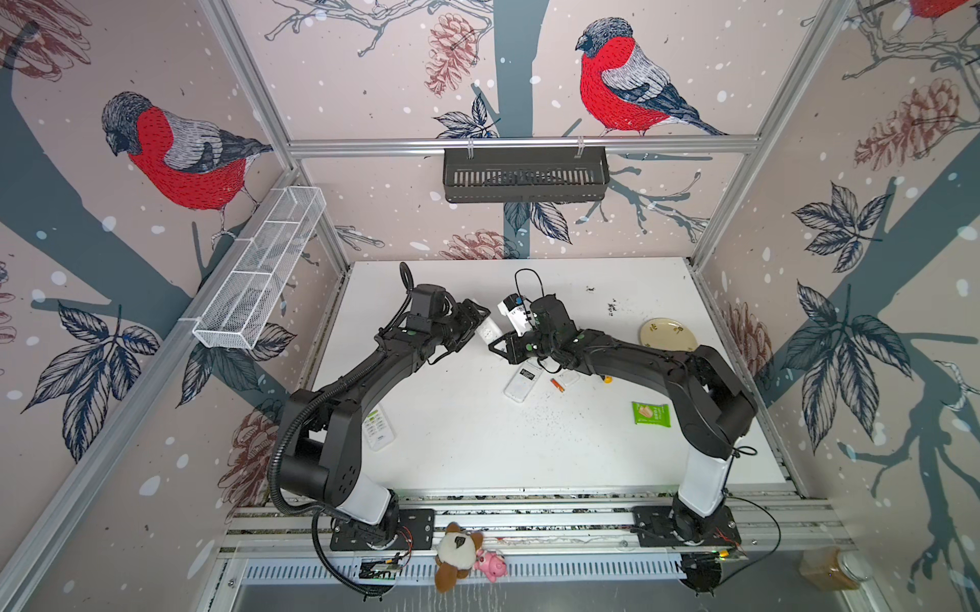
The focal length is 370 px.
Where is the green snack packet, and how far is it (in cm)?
(655, 414), 88.4 cm
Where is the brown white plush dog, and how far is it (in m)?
(457, 549), 0.693 m
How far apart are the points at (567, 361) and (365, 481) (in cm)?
38.7
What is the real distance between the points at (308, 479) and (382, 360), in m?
0.184
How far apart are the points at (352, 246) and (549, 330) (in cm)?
79.9
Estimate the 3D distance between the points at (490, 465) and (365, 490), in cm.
32.4
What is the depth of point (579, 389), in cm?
94.3
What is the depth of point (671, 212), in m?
1.135
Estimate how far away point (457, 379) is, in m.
0.961
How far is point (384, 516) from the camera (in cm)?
64.1
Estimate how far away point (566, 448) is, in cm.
85.0
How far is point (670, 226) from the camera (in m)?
1.168
